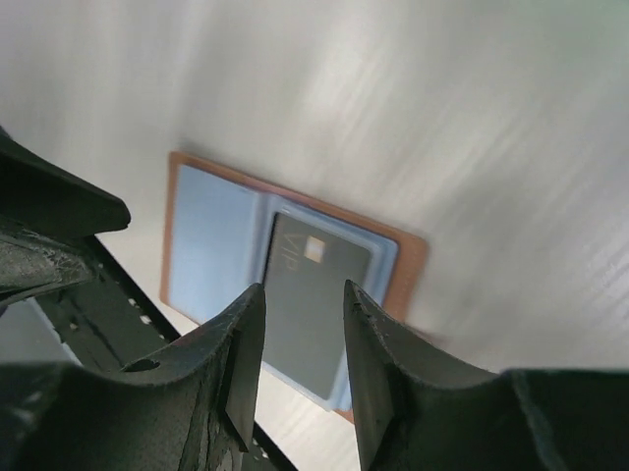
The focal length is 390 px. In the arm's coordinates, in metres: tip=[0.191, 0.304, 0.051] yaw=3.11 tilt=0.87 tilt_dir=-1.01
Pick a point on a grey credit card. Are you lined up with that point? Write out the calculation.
Grey credit card: at (311, 262)
Going straight down, the gripper lands at: (343, 272)
Gap right in the picture: about -0.017 m
Gap up in the picture: about 0.002 m
Picture right, in the arm's axes = (cos(yaw), sin(yaw)) = (cos(3.11), sin(3.11)) = (-1.000, 0.032)
Picture up, in the arm's axes = (-sin(yaw), cos(yaw)) = (-0.032, -1.000)
Move = gap right * picture right + gap up * picture up = -0.017 * (-1.000, 0.032) + 0.002 * (-0.032, -1.000) = (0.017, -0.003) m
New position = tip + move = (0.191, 0.304) + (0.017, -0.003) = (0.208, 0.301) m
Length of the move = sqrt(0.017^2 + (-0.003)^2) = 0.017 m
Lined up (within 0.02 m)? 0.017 < 0.02, so yes
